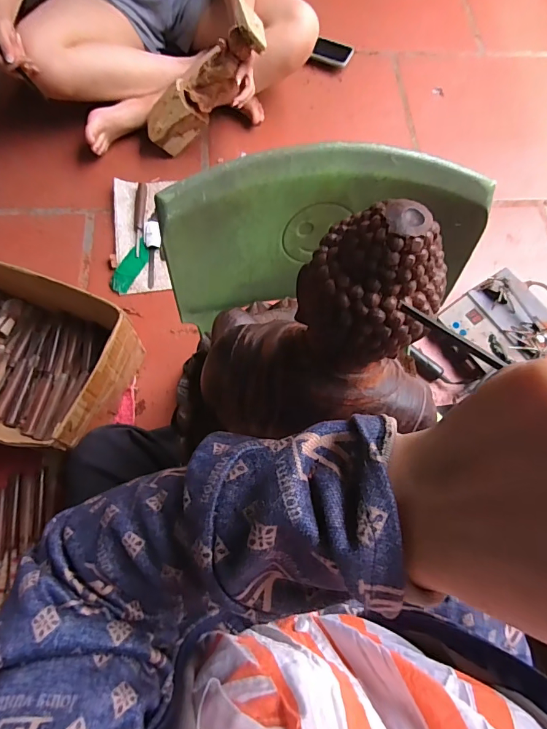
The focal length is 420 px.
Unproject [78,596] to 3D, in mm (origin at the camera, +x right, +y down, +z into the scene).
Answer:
(-95, 114, 202)

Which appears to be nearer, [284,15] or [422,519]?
[422,519]

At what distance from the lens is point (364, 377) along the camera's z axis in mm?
195

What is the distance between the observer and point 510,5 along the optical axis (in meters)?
1.184

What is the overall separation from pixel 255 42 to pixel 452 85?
1.882 feet

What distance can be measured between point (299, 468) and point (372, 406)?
0.229 feet

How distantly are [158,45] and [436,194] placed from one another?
973mm

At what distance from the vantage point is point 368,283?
0.491 ft

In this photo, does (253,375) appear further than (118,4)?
No

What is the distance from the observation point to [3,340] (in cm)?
73.1

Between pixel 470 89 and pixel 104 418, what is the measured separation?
3.723 ft

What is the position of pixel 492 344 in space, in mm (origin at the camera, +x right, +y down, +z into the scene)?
(376, -34, 725)

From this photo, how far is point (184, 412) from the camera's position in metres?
0.368

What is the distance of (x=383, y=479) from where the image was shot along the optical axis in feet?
0.423

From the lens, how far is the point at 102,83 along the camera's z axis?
2.787 ft

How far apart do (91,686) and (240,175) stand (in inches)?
13.13

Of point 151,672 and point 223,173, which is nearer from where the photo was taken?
point 151,672

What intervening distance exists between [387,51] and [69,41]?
769 mm

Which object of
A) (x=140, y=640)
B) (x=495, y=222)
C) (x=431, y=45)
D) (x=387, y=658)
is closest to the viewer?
(x=140, y=640)

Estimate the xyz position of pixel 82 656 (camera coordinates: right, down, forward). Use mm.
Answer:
(-85, 130, 183)

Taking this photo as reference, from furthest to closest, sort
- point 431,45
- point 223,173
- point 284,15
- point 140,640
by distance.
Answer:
point 431,45 → point 284,15 → point 223,173 → point 140,640

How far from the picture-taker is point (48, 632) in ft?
0.599

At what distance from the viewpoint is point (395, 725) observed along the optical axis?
224mm
